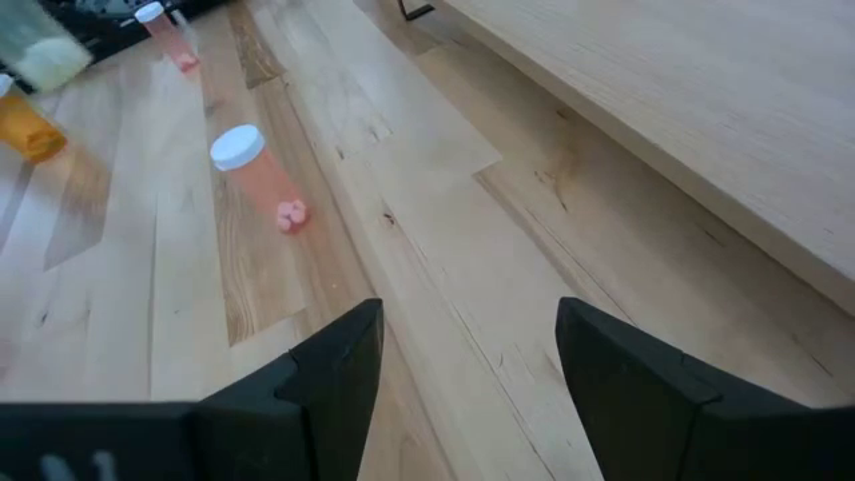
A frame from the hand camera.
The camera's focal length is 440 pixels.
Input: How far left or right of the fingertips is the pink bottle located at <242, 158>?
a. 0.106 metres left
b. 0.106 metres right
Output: a
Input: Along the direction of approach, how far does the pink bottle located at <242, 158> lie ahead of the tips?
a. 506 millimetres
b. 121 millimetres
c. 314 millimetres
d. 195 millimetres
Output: b
